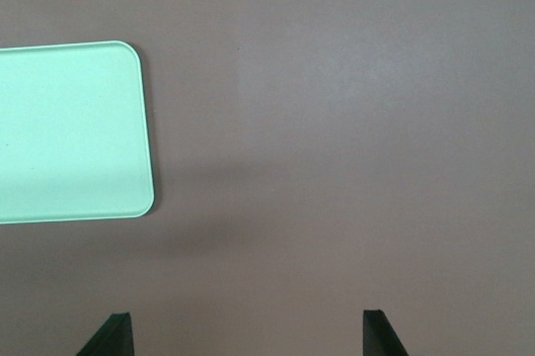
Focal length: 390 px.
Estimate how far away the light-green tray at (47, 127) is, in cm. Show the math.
Real size ≈ 26.6 cm
Edges: (42, 46), (51, 219)
Apparent size = sqrt((51 - 42)^2 + (219 - 46)^2) = 173 px
Distance = focal length * real size / apparent size = 390 * 26.6 / 173 = 60.0 cm
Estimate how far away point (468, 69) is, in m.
0.566
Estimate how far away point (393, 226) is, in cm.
60.6
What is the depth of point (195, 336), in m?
0.646
